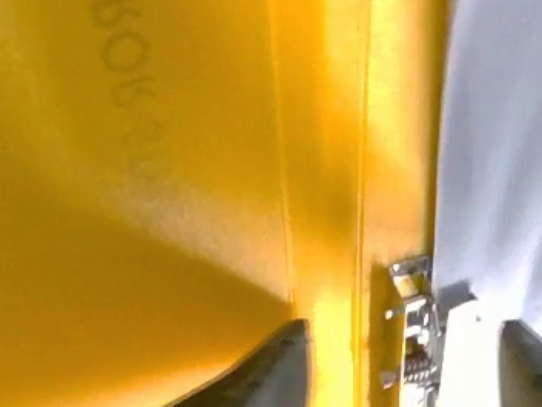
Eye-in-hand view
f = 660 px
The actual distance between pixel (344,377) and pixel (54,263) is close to 7.9 cm.
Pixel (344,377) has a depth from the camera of 16.2 cm.
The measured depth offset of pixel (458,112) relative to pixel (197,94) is 2.3 cm.
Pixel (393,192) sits 13.6 cm from the camera.
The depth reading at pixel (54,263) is 11.3 cm.
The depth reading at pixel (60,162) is 10.5 cm.
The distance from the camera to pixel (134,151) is 10.8 cm.
